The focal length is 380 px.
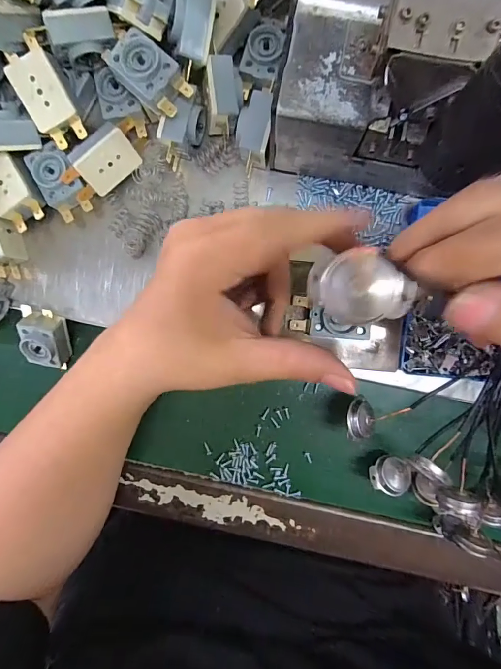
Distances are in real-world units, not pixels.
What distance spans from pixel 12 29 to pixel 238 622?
1.303ft

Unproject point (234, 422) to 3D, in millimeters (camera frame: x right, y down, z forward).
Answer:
(-12, 67, 294)

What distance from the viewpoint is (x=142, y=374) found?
0.670 feet

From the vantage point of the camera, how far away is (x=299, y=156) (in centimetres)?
23.2

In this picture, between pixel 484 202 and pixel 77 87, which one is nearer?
pixel 484 202

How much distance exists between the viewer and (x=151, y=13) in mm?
216

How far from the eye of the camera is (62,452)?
0.230 metres

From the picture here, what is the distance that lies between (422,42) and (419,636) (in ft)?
1.115

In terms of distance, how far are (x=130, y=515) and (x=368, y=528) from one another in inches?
7.19

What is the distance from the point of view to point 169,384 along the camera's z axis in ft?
0.687

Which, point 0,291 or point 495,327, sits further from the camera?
point 0,291

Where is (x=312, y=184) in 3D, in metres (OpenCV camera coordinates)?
(0.042, -0.101, 0.260)

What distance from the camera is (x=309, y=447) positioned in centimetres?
29.3

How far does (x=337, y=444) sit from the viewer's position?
0.292 m

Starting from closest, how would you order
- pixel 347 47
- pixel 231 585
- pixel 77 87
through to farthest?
pixel 347 47
pixel 77 87
pixel 231 585

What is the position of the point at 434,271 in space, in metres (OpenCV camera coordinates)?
(0.062, -0.021, 0.130)

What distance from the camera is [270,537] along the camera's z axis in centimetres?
29.5

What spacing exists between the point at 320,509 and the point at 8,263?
287mm

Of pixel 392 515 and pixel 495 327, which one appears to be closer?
pixel 495 327

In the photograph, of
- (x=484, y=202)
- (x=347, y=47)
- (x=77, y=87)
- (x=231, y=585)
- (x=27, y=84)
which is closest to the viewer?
(x=484, y=202)

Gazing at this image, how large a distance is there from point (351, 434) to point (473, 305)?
144mm

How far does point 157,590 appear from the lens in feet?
0.905

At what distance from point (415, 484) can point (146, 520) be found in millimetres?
201
